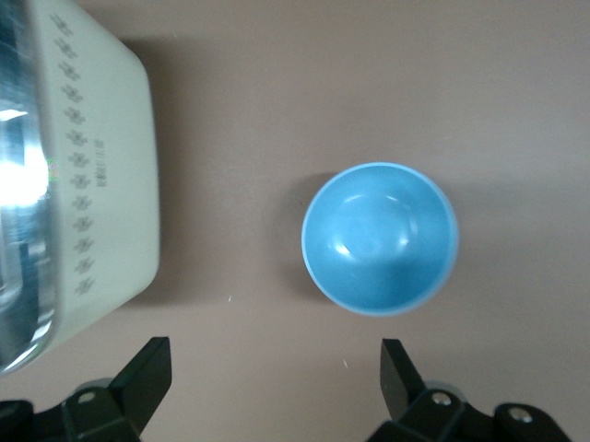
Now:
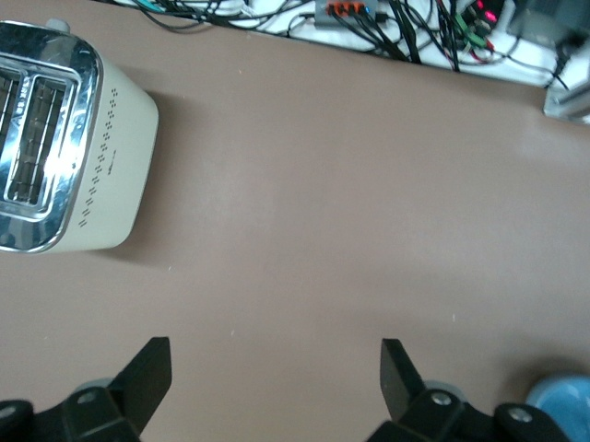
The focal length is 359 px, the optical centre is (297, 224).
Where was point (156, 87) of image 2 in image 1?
[128, 28]
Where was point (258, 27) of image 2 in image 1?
out of view
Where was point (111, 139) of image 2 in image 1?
[88, 123]
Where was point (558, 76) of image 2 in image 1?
out of view
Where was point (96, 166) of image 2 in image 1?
[73, 177]
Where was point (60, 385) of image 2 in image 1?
out of view
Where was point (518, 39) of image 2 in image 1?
out of view
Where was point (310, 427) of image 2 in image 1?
out of view
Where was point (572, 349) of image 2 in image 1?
out of view
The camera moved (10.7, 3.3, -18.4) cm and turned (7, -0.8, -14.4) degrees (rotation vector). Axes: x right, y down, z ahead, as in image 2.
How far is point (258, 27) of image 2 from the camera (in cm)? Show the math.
In image 1: out of view, so can't triangulate
Estimated depth ≈ 55.6 cm
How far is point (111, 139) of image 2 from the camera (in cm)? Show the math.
In image 1: (88, 123)
Lens distortion: small
Corrected for the turn = (88, 123) rotated by (-7, 0.8, 14.4) degrees = (126, 123)
Disparity in y = 123 − 139 = -16 px
Pixels from centre = 123 − 224 = -101 px
Depth = (focal length × move down − pixels from centre × move ahead) / disparity = (359 × 3.3 − (-101) × (-18.4)) / (-16) = (1184.7 − 1858.4) / (-16) = -673.7 / (-16) = 42.1 cm
